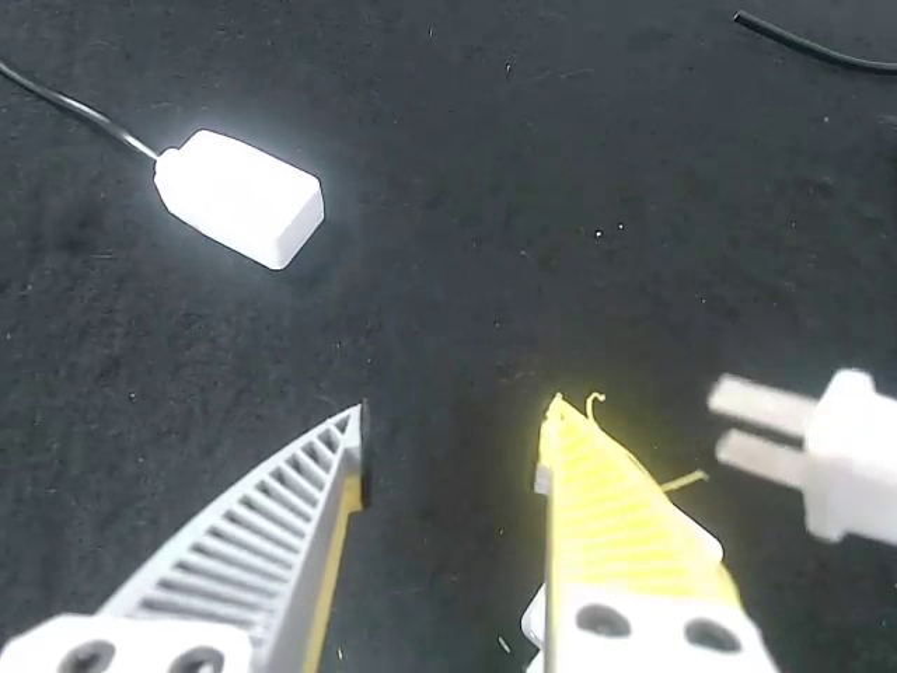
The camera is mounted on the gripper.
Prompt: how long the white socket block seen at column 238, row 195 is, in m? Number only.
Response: 0.056

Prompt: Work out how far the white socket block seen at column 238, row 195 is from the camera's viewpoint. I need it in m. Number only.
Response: 0.204

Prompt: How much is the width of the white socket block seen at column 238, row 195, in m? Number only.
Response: 0.033

